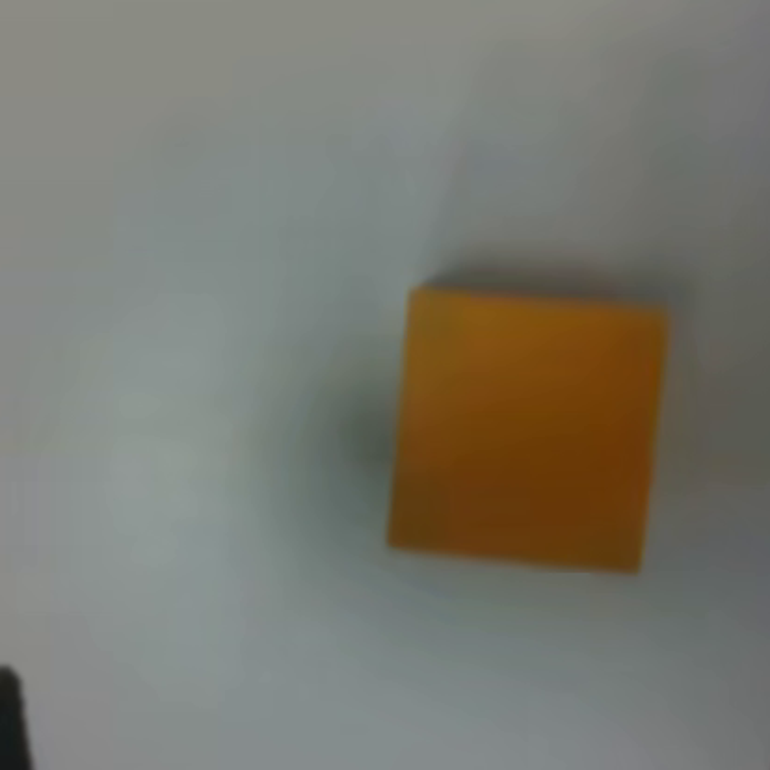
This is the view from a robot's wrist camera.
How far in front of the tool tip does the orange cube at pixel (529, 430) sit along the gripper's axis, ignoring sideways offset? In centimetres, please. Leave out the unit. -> 6.0
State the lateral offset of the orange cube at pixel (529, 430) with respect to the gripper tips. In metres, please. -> right by 0.026
